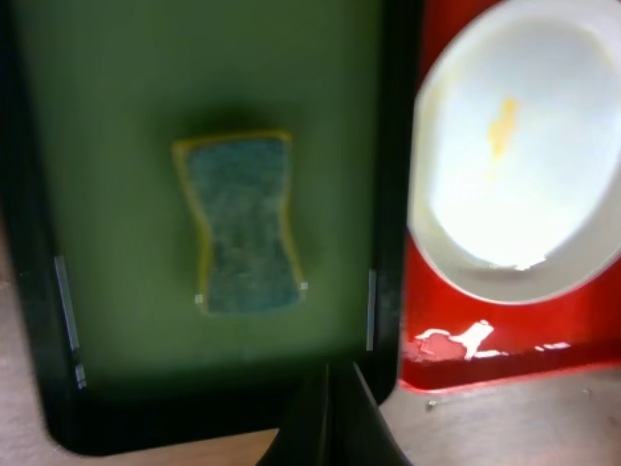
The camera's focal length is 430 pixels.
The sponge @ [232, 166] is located 138 millimeters from the end effector's fingertips.
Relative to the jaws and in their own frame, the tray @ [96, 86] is 116 millimeters to the left, 44 millimeters up and 143 millimeters forward.
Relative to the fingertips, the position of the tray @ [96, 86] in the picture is higher.
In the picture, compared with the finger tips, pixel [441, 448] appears lower.
